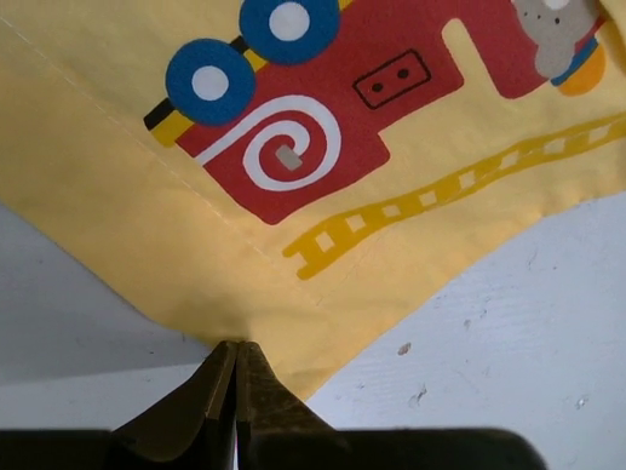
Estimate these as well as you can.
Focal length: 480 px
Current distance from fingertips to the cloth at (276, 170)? 0.057 m
